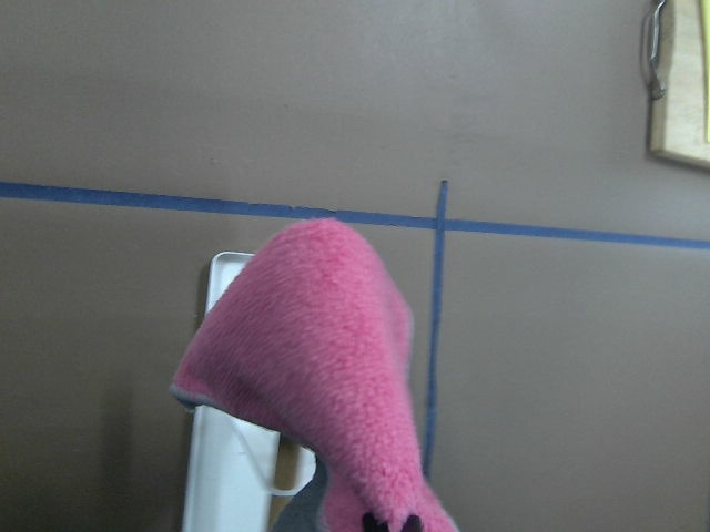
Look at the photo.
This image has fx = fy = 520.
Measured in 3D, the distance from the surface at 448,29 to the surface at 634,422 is 0.448 m.
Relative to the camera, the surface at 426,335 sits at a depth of 0.453 m.
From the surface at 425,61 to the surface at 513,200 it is 0.149 m.
